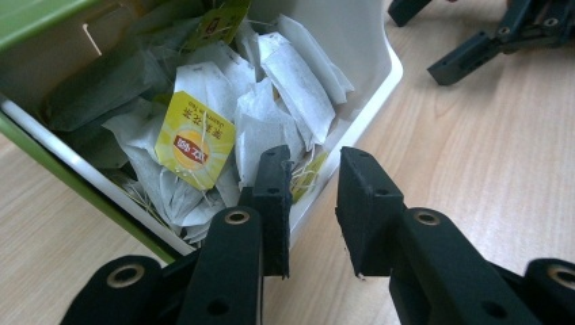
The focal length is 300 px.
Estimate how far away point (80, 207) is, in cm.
18.1
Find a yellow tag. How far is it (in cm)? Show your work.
Pixel: (194, 145)
Endpoints: (177, 173), (209, 109)
Size in pixels = sqrt((209 - 177)^2 + (173 - 109)^2) = 72 px
Physical size: about 2.7 cm
Distance from the camera = focal length * physical size / size in pixels = 300 * 2.7 / 72 = 11.2 cm
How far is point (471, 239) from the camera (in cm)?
15.8
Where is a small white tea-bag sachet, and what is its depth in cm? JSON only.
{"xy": [280, 64], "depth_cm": 13.9}
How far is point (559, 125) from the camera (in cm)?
19.5
